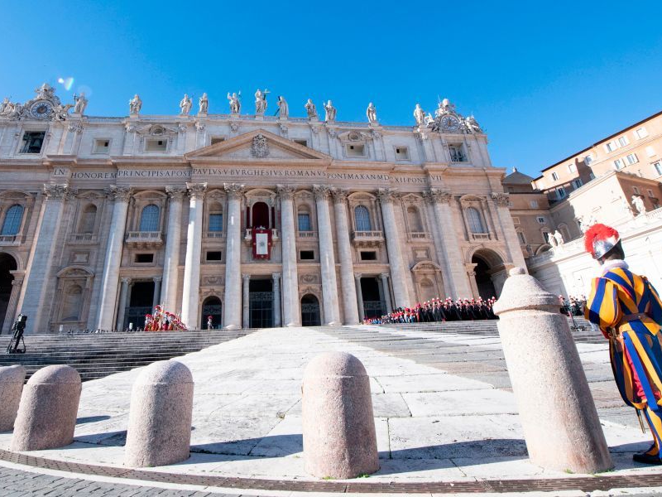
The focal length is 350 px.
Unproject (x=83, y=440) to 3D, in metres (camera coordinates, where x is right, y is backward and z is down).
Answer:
(-3.03, -3.99, 2.35)

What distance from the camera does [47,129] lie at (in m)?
26.4

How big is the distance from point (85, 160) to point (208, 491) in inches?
1173

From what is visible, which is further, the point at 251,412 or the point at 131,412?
the point at 251,412

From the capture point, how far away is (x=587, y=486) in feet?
8.25

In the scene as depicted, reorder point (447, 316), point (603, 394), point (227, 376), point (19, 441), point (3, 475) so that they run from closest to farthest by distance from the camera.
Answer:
point (3, 475) < point (19, 441) < point (603, 394) < point (227, 376) < point (447, 316)

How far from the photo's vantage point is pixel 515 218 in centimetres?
3623

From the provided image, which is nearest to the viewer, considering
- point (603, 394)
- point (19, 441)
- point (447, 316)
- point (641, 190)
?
point (19, 441)

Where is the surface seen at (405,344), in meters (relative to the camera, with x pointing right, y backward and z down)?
(2.20, -10.63, 2.86)

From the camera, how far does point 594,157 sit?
1562 inches

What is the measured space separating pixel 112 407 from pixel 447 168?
1178 inches

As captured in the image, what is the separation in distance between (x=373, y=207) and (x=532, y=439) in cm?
2613

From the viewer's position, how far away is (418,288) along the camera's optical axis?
26.7 m

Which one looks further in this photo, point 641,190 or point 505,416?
point 641,190

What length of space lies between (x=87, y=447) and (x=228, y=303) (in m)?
19.3

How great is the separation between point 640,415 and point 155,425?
430 centimetres

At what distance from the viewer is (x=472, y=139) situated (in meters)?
33.7

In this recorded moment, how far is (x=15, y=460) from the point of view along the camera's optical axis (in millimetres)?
3449

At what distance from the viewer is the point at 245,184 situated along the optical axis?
26.1 metres

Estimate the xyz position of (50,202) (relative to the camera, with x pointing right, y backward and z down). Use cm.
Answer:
(-2031, -2331, -333)

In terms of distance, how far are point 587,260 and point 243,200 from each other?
24.9 m

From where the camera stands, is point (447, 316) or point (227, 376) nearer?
point (227, 376)

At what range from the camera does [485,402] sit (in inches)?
192
